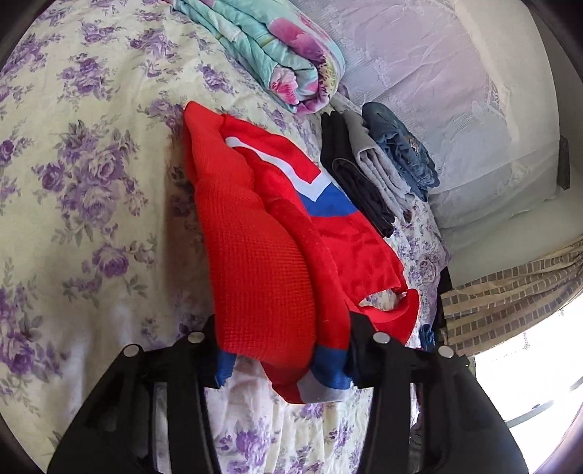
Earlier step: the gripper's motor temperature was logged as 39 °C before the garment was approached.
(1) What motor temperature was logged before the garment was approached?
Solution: The logged motor temperature was 39 °C.
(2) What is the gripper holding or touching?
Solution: A red garment
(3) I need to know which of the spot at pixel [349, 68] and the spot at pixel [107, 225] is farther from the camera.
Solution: The spot at pixel [349, 68]
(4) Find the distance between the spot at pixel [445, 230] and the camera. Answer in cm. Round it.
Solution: About 93 cm
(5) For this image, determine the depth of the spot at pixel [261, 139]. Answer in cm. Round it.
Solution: About 20 cm
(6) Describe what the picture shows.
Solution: A black gripper is at a crumpled red garment with white and blue parts on a floral-covered bed, with folded clothes and a colorful rolled-up cloth farther back.
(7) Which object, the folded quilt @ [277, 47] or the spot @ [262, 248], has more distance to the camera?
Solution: The folded quilt
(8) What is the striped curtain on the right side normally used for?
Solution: It is normally used to cover a window and block light or give privacy.
